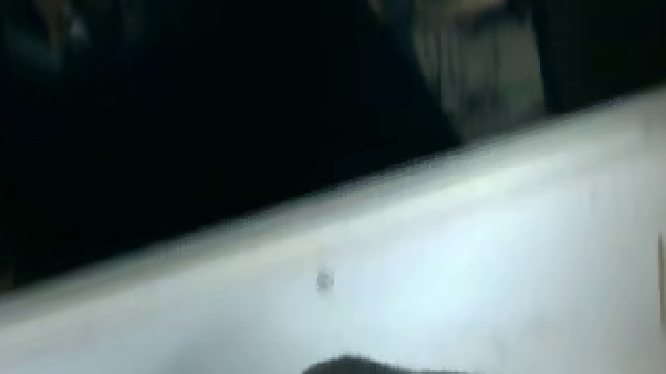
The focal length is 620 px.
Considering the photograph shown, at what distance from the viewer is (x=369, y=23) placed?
1.792 ft

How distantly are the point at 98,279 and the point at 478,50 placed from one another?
432 mm

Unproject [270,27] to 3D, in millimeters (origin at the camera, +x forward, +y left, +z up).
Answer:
(548, 53, 139)

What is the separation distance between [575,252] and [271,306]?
31.5 centimetres

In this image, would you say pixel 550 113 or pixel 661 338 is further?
pixel 661 338

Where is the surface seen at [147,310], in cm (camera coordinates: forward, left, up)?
(62.6, 18.3, -12.3)

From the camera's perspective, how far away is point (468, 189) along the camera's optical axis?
0.577 meters

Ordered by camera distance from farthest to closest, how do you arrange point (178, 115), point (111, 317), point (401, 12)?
point (111, 317) → point (178, 115) → point (401, 12)

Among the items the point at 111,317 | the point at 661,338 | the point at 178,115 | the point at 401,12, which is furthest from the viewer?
the point at 661,338

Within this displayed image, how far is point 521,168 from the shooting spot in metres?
0.570

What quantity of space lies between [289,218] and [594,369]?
0.403m

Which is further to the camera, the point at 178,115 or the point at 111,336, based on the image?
the point at 111,336

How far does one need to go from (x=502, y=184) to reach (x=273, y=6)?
26.2 centimetres

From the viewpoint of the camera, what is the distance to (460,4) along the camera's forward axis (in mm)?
539

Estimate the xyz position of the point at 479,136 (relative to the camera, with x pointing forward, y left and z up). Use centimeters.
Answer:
(59.6, -14.4, 4.9)

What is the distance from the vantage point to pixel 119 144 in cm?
59.5

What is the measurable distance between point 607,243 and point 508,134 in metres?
0.154

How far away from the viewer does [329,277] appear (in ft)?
2.029

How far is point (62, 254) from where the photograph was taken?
649 mm

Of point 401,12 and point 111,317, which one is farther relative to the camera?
point 111,317

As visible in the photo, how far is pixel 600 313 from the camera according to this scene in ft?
2.161

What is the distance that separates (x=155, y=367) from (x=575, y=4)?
0.548 meters

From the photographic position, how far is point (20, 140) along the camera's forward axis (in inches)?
23.37
